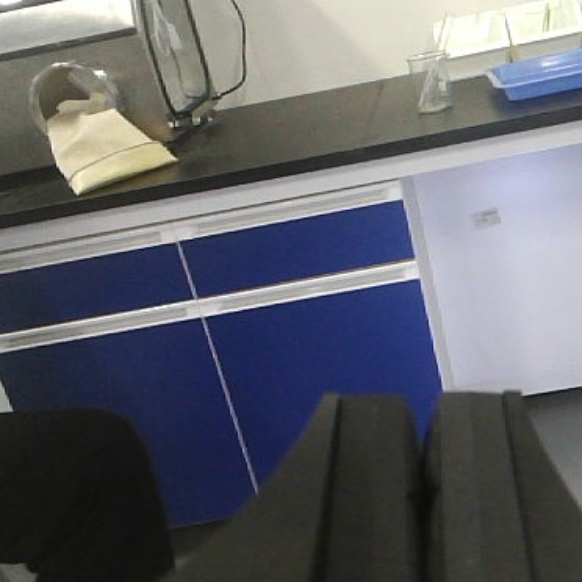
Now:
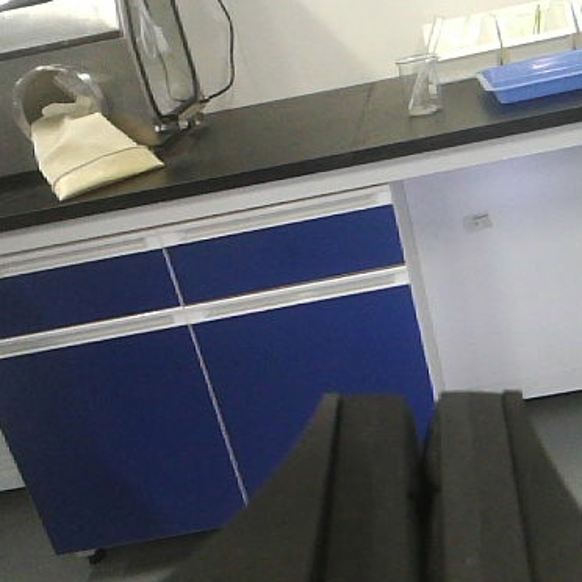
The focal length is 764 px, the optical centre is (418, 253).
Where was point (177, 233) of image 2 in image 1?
[190, 228]
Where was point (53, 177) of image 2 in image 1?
[69, 172]
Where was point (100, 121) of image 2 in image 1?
[115, 117]
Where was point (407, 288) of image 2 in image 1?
[417, 283]
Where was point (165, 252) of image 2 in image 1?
[178, 246]
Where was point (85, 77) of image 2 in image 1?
[100, 74]
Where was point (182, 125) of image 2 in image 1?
[195, 122]
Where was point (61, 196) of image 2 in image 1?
[77, 191]
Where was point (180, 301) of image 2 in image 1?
[193, 294]
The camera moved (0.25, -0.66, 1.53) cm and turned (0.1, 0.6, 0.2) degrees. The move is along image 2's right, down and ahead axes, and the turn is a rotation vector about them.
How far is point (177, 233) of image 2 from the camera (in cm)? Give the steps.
In image 1: (190, 228)
Lens distortion: small
With the camera's turn undone = (190, 228) rotated by (-0.1, -0.6, -0.2) degrees = (181, 230)
Parallax in x = 181 - 177 = 4 px, too small to triangulate
Estimated depth ≈ 126.0 cm
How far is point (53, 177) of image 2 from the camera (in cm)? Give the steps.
In image 1: (69, 172)
Lens distortion: small
With the camera's turn undone = (69, 172) rotated by (-0.1, -0.6, -0.2) degrees = (59, 174)
Parallax in x = 59 - 53 = 6 px, too small to triangulate
Estimated depth ≈ 126.9 cm
